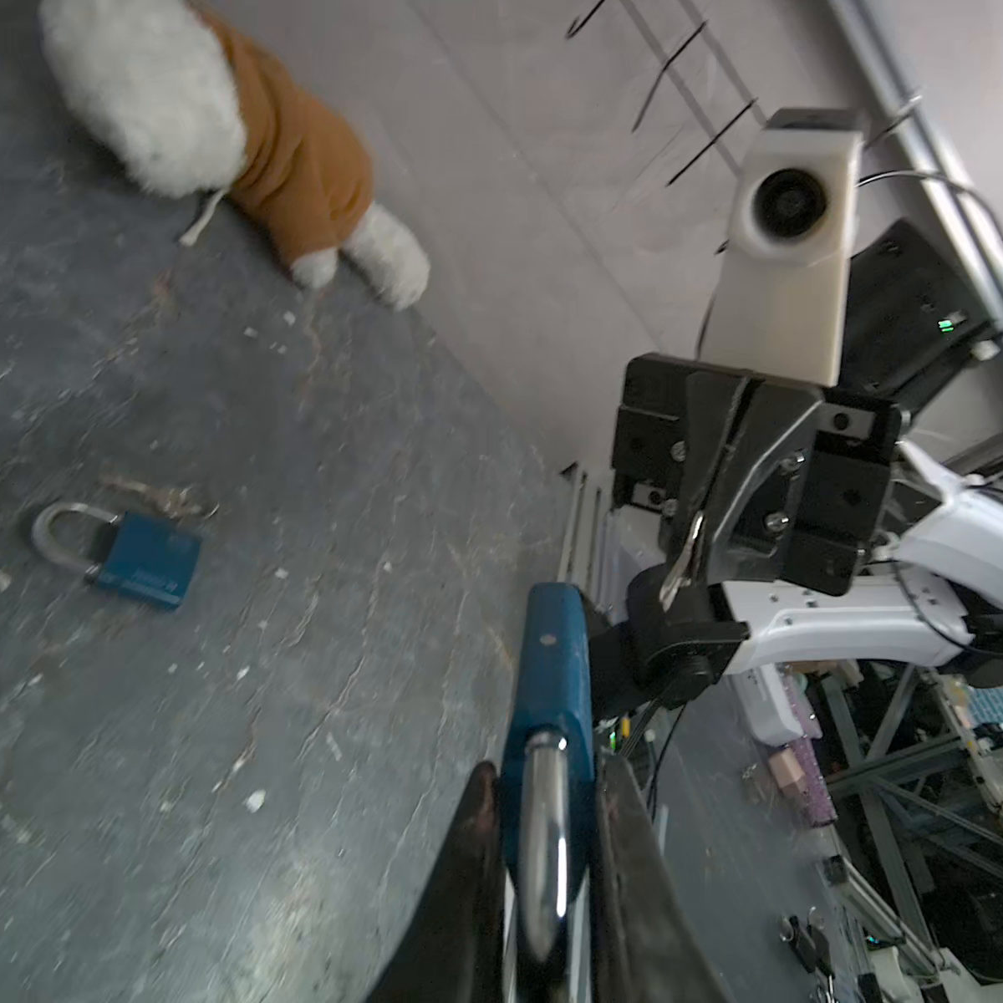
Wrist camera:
1. If I add a logo on one half, which half makes it overlap the brown hoodie at 304,185, left or right?
left
2. Turn the image a quarter turn anticlockwise: which of the brown hoodie at 304,185 or the small blue padlock at 148,566 is then nearer the left-hand edge?
the brown hoodie
3. Would the camera flash's light be stronger by the time it reached the small blue padlock at 148,566 than at the brown hoodie at 304,185?
yes
4. Discarding the one that sits lower in the picture, which of the small blue padlock at 148,566 or the brown hoodie at 304,185 is kept?
the brown hoodie
5. Is the pixel column number of the brown hoodie at 304,185 lower than that of the image's centre column?
yes
